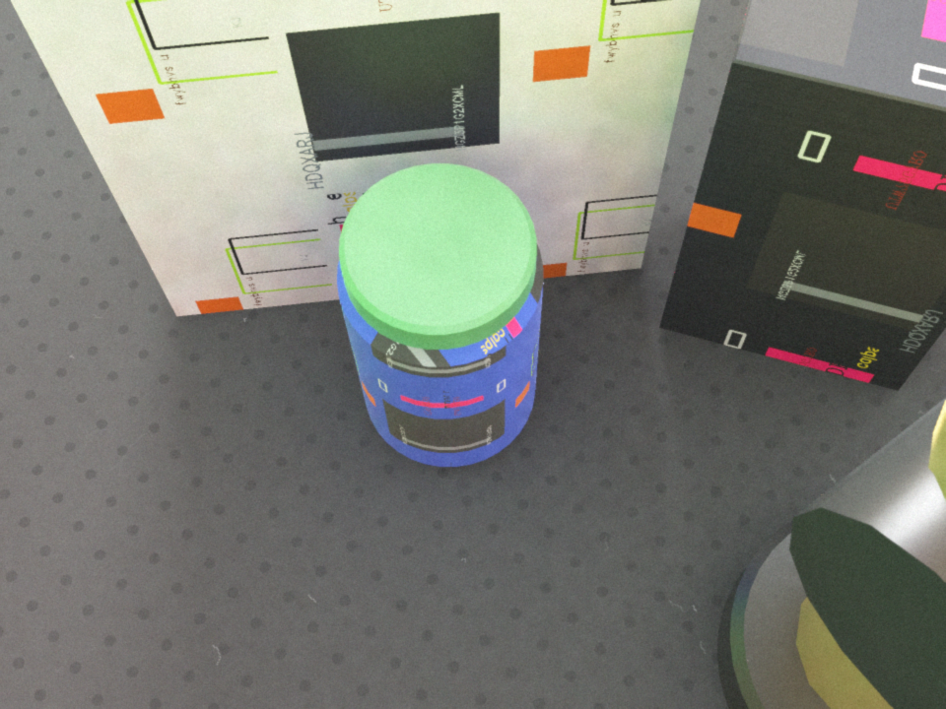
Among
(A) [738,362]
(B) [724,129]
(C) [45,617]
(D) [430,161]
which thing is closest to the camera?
(B) [724,129]

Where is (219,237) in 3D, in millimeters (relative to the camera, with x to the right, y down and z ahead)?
(-97, -45, 460)

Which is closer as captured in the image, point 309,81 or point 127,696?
point 309,81

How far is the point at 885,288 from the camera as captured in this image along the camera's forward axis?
0.429m

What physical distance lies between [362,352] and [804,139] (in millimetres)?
160

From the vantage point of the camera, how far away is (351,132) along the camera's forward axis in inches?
16.12

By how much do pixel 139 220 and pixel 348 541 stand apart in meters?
0.146

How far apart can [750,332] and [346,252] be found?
0.185 metres

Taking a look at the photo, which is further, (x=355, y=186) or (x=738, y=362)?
(x=738, y=362)

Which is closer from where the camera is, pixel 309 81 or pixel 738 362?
pixel 309 81

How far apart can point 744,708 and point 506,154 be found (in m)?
0.212

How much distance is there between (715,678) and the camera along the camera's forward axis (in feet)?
1.460

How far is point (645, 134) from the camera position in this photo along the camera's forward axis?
42.9 cm

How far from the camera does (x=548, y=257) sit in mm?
502

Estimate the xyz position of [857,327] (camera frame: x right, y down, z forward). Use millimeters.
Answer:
(147, -10, 459)

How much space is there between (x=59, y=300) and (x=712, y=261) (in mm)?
277

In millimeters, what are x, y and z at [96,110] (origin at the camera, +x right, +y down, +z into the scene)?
(-121, -78, 384)

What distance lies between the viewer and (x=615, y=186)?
0.458 m

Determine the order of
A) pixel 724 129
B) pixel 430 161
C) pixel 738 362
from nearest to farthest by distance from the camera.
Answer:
pixel 724 129 → pixel 430 161 → pixel 738 362

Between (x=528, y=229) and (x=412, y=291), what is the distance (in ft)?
0.143

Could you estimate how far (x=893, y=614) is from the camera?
11.36 inches

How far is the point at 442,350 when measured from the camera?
388mm

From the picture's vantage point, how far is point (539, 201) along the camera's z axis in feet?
1.515
